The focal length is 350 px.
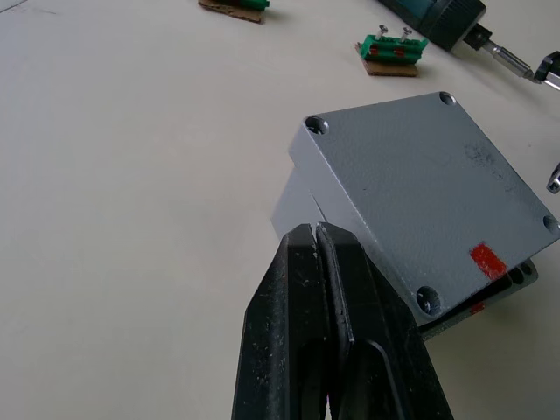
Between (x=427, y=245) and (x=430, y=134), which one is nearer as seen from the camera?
(x=427, y=245)

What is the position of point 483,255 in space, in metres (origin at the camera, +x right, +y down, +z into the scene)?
(0.059, 0.013, 0.100)

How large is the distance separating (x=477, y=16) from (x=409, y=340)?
273 millimetres

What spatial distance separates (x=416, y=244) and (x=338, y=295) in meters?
0.038

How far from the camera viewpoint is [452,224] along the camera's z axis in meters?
0.103

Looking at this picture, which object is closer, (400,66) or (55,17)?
(55,17)

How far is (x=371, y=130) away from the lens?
0.354 feet

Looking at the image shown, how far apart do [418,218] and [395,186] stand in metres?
0.011

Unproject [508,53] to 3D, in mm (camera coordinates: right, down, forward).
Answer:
(169, -116, 251)

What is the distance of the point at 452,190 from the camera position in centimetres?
11.0

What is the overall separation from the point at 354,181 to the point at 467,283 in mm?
42

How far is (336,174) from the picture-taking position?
9.7 centimetres

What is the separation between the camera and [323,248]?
90mm

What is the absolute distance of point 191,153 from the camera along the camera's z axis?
0.516 ft

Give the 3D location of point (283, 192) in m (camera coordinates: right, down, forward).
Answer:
(0.001, -0.007, 0.128)

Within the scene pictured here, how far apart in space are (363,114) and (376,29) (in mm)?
186

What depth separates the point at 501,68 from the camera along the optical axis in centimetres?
27.9

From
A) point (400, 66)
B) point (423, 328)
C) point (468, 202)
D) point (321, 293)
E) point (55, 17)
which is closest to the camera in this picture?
point (321, 293)

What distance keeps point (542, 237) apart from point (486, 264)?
0.027 metres

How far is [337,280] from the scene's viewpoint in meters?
0.071

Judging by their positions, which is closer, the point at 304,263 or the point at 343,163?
the point at 304,263

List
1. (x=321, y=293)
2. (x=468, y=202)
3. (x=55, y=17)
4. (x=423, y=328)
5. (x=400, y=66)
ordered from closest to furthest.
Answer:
1. (x=321, y=293)
2. (x=423, y=328)
3. (x=468, y=202)
4. (x=55, y=17)
5. (x=400, y=66)

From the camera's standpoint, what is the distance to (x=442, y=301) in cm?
8.8
